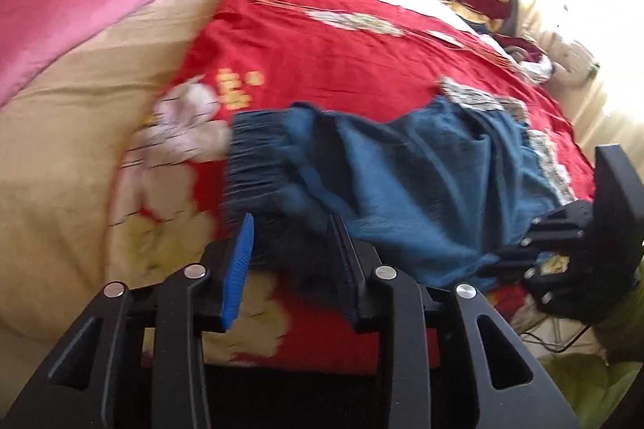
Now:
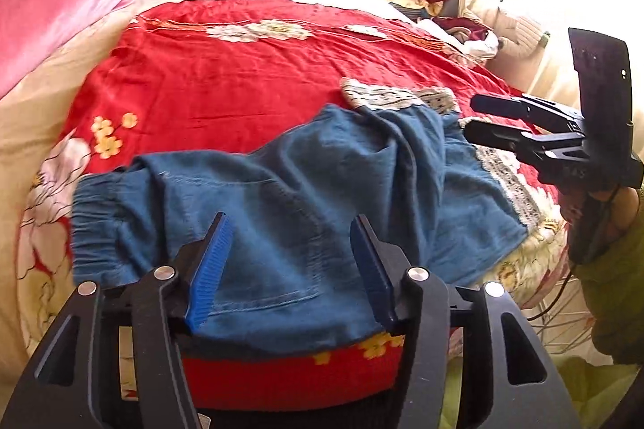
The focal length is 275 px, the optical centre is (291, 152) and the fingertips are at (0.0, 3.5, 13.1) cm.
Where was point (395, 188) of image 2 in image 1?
[489, 174]
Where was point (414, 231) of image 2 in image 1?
[501, 214]
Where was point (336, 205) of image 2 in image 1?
[453, 177]
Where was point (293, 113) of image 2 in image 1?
[403, 100]
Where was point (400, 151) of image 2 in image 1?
[492, 144]
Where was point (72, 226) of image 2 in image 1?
[232, 154]
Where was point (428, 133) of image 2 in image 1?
[508, 135]
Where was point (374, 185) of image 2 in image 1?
[476, 168]
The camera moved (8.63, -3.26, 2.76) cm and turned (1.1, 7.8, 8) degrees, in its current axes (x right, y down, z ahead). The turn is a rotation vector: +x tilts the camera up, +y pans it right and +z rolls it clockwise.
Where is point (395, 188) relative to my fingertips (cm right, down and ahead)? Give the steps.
Same point in image 1: (489, 174)
Lens distortion: too large to triangulate
Estimated depth ≈ 23.4 cm
Right of the camera ≈ 9.4 cm
Down from the camera ≈ 3.2 cm
Offset = (right, down, depth) - fingertips = (9.4, 3.2, 23.4) - (0.0, 3.5, 13.1) = (9.4, -0.3, 10.3) cm
Between the fingers? no
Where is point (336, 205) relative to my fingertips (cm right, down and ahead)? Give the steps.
Same point in image 1: (453, 177)
Lens distortion: too large to triangulate
Estimated depth ≈ 22.2 cm
Right of the camera = (x - centre x) * depth / focal length = (336 - 291) * 22.2 / 275 = 3.6 cm
Down from the camera = (y - centre y) * depth / focal length = (205 - 152) * 22.2 / 275 = 4.3 cm
Offset = (right, down, depth) - fingertips = (3.6, 4.3, 22.2) - (0.0, 3.5, 13.1) = (3.6, 0.8, 9.1) cm
Between the fingers? no
